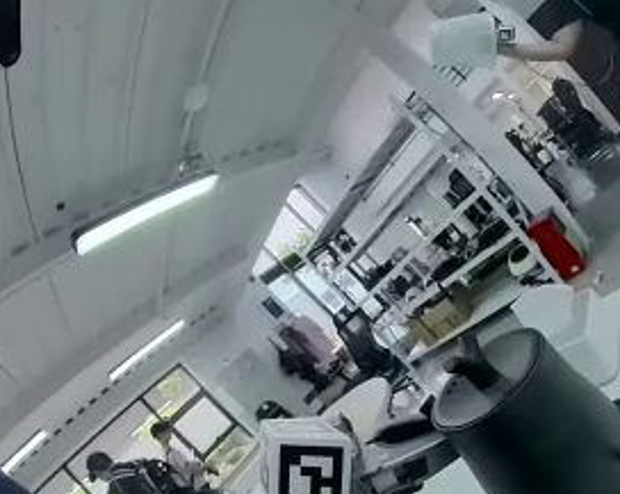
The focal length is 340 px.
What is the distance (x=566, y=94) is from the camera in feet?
12.397

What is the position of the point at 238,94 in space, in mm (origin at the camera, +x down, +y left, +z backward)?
(-1221, 585, -2800)

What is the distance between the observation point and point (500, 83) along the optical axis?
6.579 meters

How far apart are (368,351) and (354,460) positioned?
3.220 m

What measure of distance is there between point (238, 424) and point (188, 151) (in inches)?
138.65

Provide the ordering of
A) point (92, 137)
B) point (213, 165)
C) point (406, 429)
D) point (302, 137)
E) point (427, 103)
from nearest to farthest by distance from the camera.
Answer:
point (406, 429) < point (92, 137) < point (427, 103) < point (213, 165) < point (302, 137)

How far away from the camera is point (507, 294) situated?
100.57 inches

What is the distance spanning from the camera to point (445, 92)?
278.0 cm

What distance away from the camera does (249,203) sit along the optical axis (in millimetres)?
4336

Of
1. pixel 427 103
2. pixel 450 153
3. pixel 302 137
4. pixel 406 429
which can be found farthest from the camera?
pixel 302 137

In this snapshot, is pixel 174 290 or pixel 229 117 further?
pixel 174 290

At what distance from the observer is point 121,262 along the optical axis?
3.170 meters

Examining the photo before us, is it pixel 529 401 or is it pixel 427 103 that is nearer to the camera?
pixel 529 401

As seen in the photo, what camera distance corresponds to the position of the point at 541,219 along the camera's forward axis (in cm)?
224.2

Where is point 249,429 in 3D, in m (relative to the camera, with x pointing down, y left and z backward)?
(2.397, 0.894, -4.242)

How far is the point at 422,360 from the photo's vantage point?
3.502m

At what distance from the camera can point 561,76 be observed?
3826mm

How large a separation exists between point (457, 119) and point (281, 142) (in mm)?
1881

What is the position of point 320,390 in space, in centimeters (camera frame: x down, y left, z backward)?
(207.8, -10.4, -474.4)

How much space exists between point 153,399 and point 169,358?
597mm

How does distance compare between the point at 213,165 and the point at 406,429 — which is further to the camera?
the point at 213,165

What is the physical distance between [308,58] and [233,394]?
13.275ft

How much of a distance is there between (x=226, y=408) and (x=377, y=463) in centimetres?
480.3
